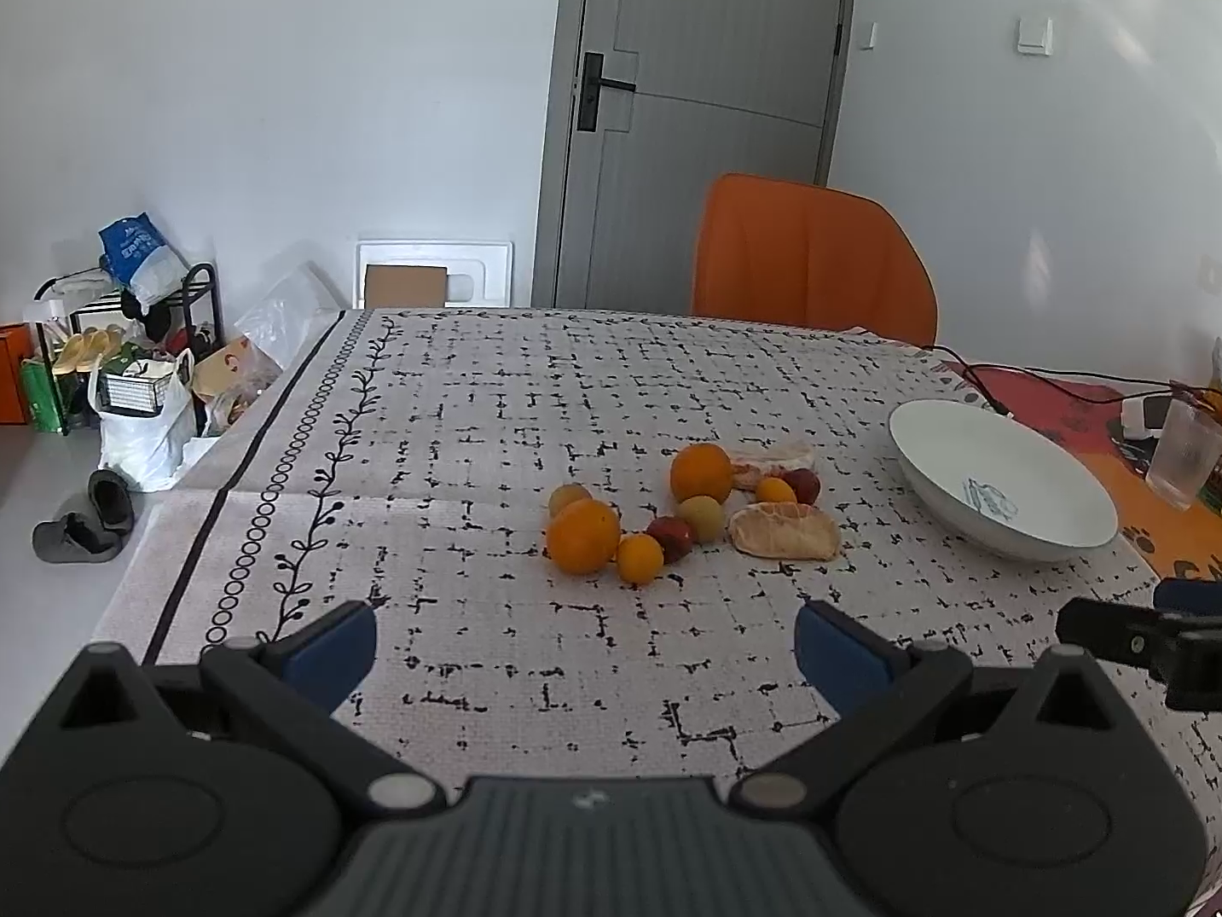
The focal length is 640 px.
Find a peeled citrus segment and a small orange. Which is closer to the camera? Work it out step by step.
Peeled citrus segment: at (773, 531), depth ~ 34.7 cm
Small orange: at (583, 534), depth ~ 30.9 cm
Comparison: 30.9 < 34.7
Answer: small orange
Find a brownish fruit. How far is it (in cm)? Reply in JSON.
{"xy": [673, 534], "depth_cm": 32.7}
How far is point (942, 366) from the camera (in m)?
0.648
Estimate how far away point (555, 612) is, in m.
0.293
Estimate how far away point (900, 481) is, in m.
0.433
